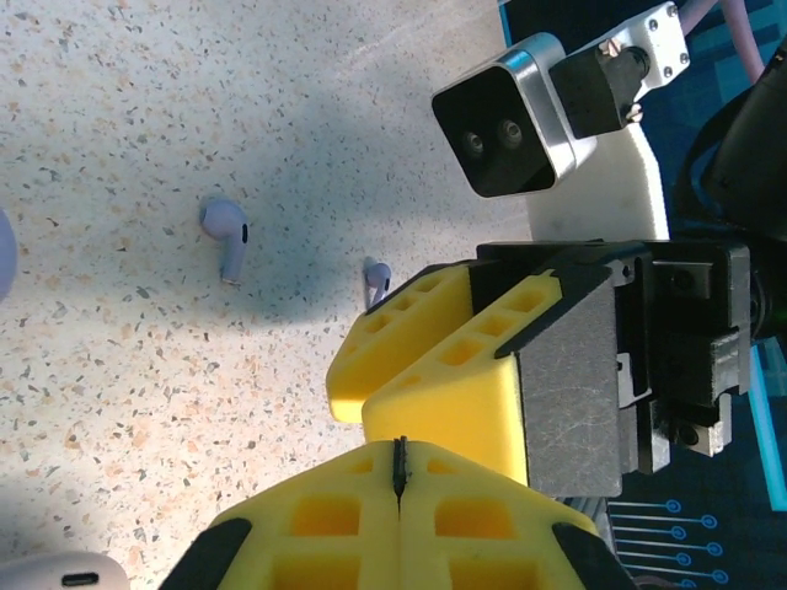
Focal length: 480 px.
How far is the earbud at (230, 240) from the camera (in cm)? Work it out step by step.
Physical size ~ 2.8 cm
Edge pixels: (216, 201), (240, 266)
Size in the image = sqrt((240 - 216)**2 + (266 - 201)**2) = 69 px
Depth = focal length * physical size / size in the image = 480 * 2.8 / 69 = 19.5 cm
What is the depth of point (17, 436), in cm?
13.0
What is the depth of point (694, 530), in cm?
63.5
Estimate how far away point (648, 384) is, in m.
0.14
